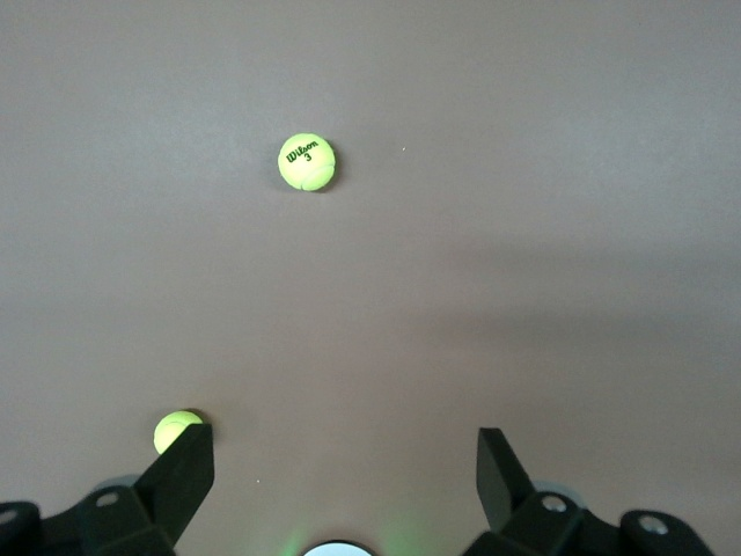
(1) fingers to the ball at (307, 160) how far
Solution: 42.3 cm
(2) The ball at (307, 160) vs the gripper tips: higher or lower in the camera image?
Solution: higher
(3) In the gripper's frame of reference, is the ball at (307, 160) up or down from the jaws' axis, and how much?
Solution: 17.4 cm up
